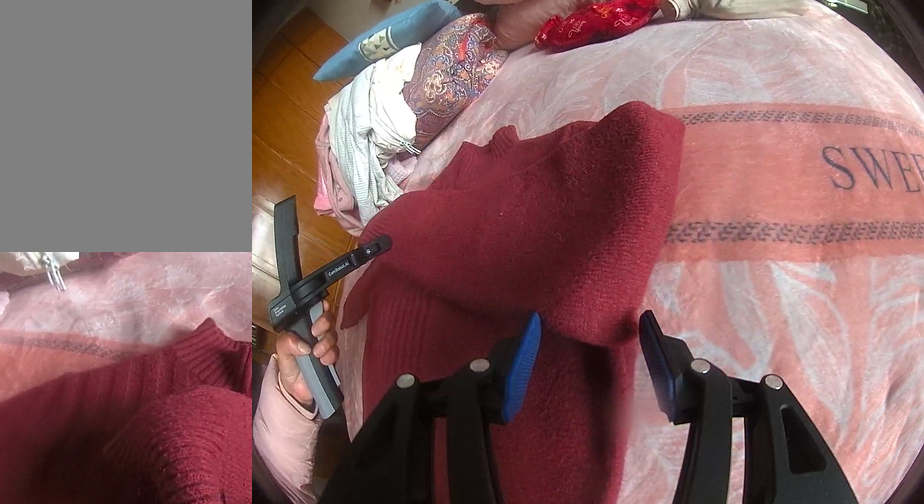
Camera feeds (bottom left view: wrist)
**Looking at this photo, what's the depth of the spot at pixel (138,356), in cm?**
around 26.4 centimetres

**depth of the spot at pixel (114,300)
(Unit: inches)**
around 14.2 inches

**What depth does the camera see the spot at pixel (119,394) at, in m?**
around 0.236 metres

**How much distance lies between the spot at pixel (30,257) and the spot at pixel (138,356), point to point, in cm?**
around 18.2 centimetres

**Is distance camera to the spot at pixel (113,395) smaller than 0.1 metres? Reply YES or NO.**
NO

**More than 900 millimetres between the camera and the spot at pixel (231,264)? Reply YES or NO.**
NO

